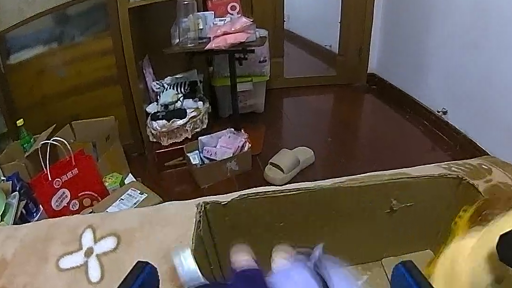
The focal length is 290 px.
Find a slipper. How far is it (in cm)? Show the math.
Pixel: (288, 163)
Edge pixels: (279, 152), (296, 174)
Size in the image = √((296 − 279)² + (174 − 152)²) = 28 px
True size ≈ 10.8 cm
Depth = focal length × true size ÷ size in the image = 290 × 10.8 ÷ 28 = 111.9 cm
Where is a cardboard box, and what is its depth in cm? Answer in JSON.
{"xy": [134, 195], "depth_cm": 76.0}
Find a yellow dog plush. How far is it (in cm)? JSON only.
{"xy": [485, 281], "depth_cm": 13.1}
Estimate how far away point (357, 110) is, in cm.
170.8
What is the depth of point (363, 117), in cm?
162.1
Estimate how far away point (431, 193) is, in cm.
24.1
